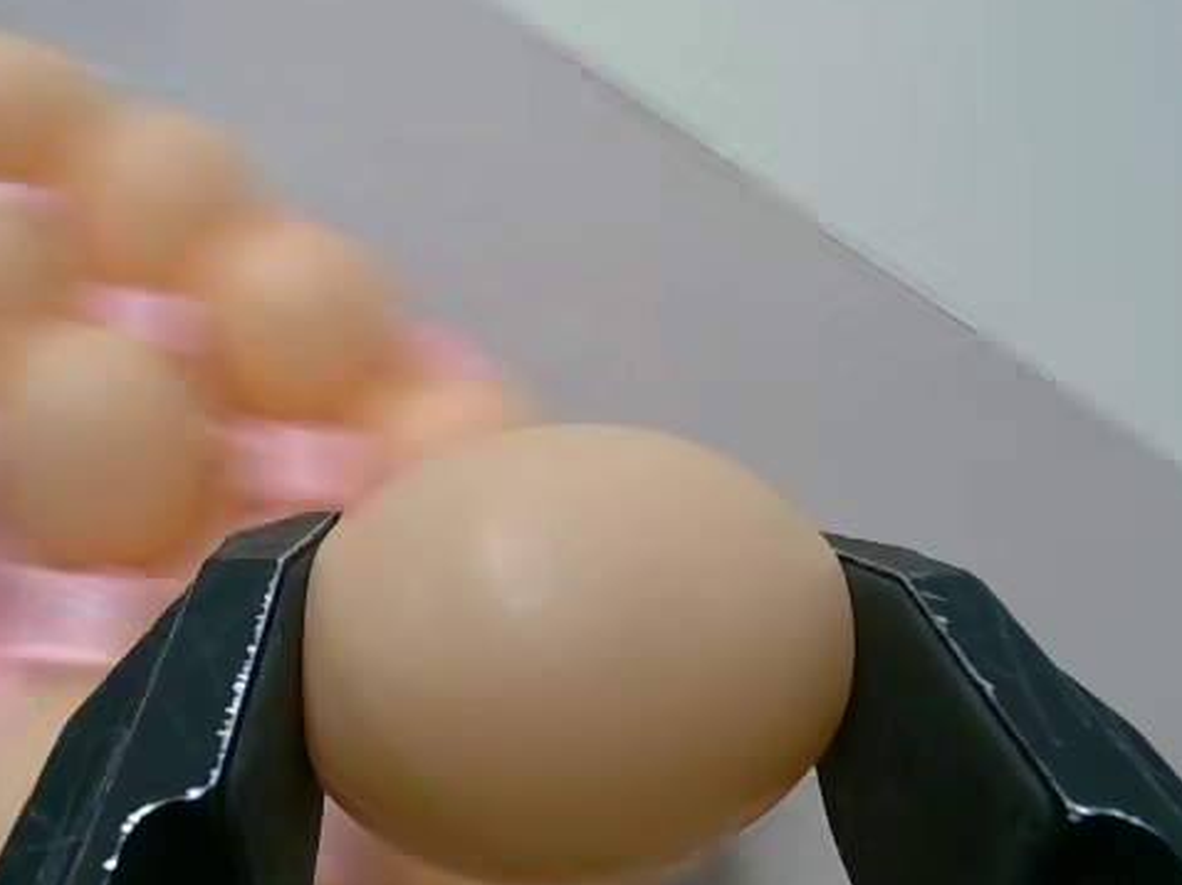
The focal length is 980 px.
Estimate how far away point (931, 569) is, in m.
0.079
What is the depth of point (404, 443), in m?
0.177
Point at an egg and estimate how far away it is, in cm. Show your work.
Position in the image: (574, 643)
Opposite edges: (305, 656), (851, 656)
Span in pixels = 851 - 305 = 546 px
Physical span: about 4.4 cm
Depth = focal length * physical span / span in pixels = 980 * 4.4 / 546 = 7.9 cm
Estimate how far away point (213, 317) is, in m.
0.190
